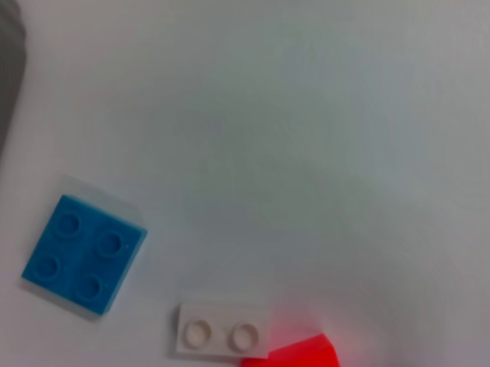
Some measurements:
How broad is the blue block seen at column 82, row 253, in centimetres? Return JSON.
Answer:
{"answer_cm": 3.2}
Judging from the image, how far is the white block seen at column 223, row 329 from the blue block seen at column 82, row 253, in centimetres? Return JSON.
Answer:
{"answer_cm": 5.5}
